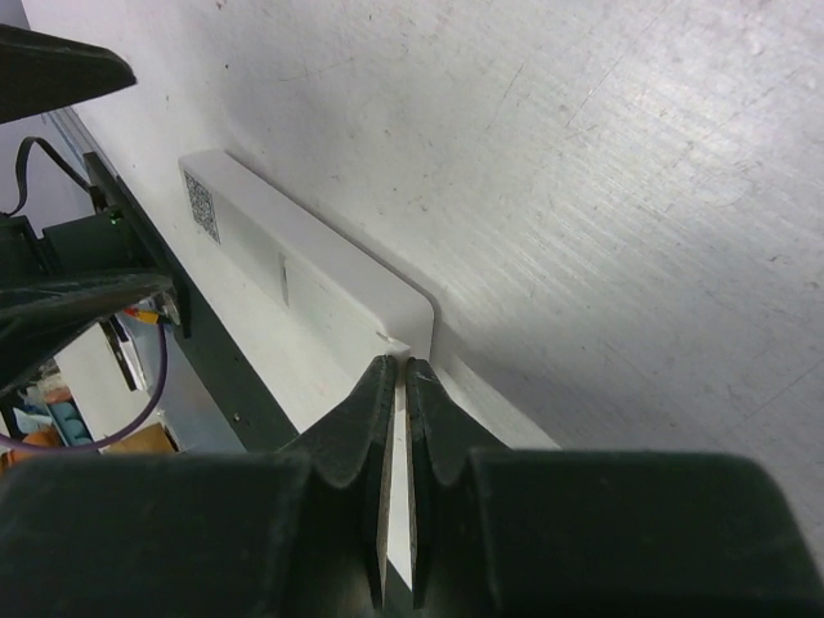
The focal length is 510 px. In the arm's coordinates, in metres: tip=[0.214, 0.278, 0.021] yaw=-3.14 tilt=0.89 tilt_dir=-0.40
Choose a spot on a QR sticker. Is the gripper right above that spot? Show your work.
QR sticker: at (198, 193)
Where the gripper would land: (444, 345)
Offset right in the picture ≈ -0.126 m
Offset up in the picture ≈ 0.021 m
Picture right, in the arm's axes = (cos(yaw), sin(yaw)) = (cos(-3.14), sin(-3.14)) = (-1.000, -0.002)
Picture up, in the arm's axes = (-sin(yaw), cos(yaw)) = (0.002, -1.000)
Move = offset right · picture right + offset up · picture up = -0.126 · (-1.000, -0.002) + 0.021 · (0.002, -1.000) = (0.126, -0.021) m
Target = tip + move = (0.214, 0.278) + (0.126, -0.021) = (0.340, 0.257) m
Distance to move = √(0.126² + (-0.021)²) = 0.128 m
Lined up (within 0.02 m)? 0.128 ≥ 0.02, so no
